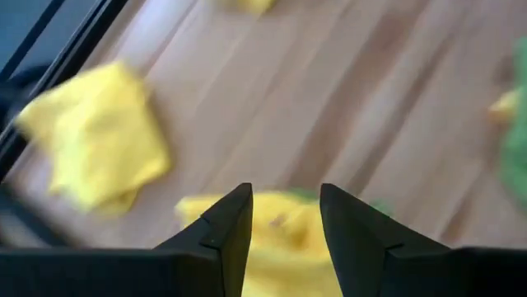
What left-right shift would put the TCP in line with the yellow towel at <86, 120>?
218 mm left
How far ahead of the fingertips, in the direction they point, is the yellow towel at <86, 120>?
203 mm
